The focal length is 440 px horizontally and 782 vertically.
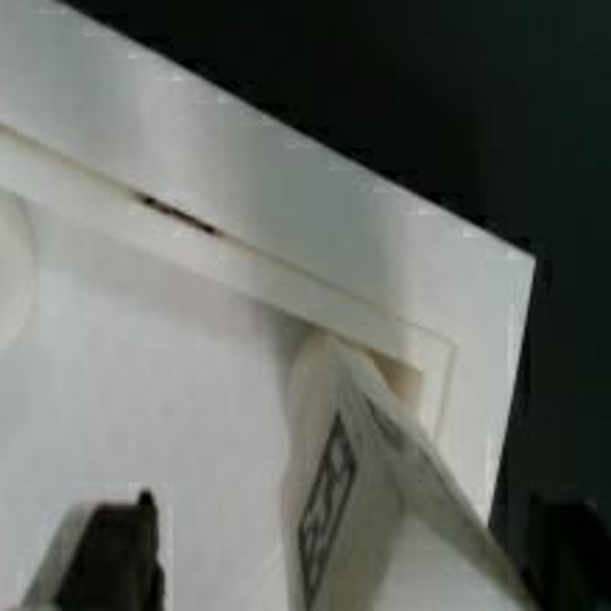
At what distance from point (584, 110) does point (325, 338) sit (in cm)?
10.6

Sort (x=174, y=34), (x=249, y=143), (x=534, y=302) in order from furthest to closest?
(x=534, y=302) > (x=174, y=34) > (x=249, y=143)

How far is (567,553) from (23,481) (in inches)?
5.93

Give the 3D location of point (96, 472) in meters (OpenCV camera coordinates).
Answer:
(-0.068, 0.031, 0.145)

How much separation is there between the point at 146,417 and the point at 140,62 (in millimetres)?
66

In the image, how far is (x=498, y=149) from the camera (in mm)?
152

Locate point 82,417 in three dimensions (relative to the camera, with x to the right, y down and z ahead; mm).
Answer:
(-71, 20, 143)

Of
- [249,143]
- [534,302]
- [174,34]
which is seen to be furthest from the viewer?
[534,302]

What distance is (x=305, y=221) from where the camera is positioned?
11.9 cm

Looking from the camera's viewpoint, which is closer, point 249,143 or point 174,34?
point 249,143

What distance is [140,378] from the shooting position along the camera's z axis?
0.471ft

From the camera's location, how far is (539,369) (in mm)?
162

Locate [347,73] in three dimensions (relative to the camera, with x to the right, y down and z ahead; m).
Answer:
(0.014, -0.042, 0.143)

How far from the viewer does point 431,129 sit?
0.486 feet

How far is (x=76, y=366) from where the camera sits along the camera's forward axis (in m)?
0.14

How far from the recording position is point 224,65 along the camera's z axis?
13.8 centimetres

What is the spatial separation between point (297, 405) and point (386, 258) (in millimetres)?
34

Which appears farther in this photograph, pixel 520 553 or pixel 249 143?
pixel 520 553

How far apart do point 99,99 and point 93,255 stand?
0.04m

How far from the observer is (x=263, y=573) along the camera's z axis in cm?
15.6

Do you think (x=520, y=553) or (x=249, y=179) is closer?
(x=249, y=179)

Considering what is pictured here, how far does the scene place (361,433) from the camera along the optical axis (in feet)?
0.28

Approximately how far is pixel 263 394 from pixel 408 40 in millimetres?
82
